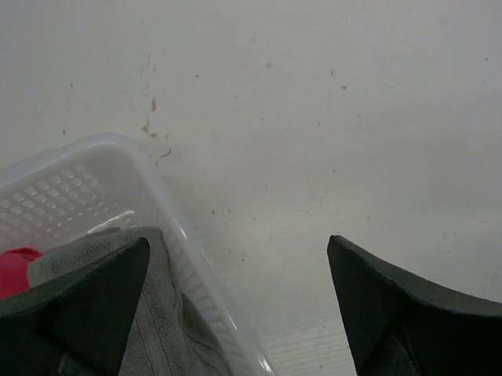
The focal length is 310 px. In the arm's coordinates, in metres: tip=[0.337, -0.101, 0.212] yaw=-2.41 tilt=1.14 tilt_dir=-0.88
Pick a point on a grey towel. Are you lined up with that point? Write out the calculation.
Grey towel: pixel (171, 341)
Where the gripper would land if lowered vertically: (228, 264)
Gap right in the picture ≈ -0.042 m
Gap up in the picture ≈ -0.060 m
Picture right, in the arm's axes = (cos(yaw), sin(yaw)) = (cos(-2.41), sin(-2.41)) = (-0.744, -0.668)
Picture up, in the arm's axes = (-sin(yaw), cos(yaw)) = (0.668, -0.744)
Move = gap right × picture right + gap up × picture up = -0.042 × (-0.744, -0.668) + (-0.060) × (0.668, -0.744) = (-0.009, 0.073) m
Target = tip + move = (0.337, -0.101) + (-0.009, 0.073) = (0.328, -0.028) m
Distance to move = √((-0.009)² + 0.073²) = 0.074 m
Lined up (within 0.02 m)? 0.074 ≥ 0.02, so no
